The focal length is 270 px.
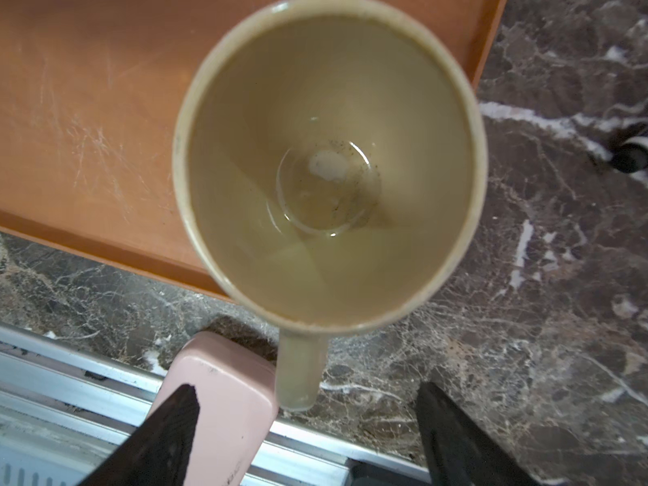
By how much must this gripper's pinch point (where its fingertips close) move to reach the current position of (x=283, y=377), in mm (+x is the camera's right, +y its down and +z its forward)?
(-8, -6, 2)

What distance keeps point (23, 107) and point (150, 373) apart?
0.174 meters

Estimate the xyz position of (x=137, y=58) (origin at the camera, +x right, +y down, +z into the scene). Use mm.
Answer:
(-106, -98, 147)

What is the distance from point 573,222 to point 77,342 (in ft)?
1.079

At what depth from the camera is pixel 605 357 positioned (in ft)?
0.615

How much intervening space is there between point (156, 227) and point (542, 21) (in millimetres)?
242

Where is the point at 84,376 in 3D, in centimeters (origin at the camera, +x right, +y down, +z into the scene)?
(-17.4, 9.1, 18.5)

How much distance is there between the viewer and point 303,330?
0.081 meters

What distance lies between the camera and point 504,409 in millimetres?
192

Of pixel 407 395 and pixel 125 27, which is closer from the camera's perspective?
pixel 125 27

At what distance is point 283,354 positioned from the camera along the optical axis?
0.312ft

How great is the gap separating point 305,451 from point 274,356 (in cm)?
7.2

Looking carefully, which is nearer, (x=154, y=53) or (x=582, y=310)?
(x=154, y=53)

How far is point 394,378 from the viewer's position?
0.187 m

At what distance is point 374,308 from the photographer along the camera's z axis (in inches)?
3.32

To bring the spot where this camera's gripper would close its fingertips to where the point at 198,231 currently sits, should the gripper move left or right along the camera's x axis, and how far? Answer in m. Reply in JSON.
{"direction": "left", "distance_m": 0.029}

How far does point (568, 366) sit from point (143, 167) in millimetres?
292

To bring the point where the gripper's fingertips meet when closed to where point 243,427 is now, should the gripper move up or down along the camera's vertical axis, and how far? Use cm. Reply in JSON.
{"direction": "down", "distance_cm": 4.9}

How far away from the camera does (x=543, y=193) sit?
0.555 ft

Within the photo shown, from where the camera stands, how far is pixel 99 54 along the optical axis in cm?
14.6

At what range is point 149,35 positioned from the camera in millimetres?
146

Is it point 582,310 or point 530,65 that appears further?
point 582,310

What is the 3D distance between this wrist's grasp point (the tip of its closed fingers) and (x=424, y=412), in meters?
0.039

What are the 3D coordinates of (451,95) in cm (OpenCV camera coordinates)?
(3.3, -3.5, 7.3)

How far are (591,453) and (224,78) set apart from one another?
300mm
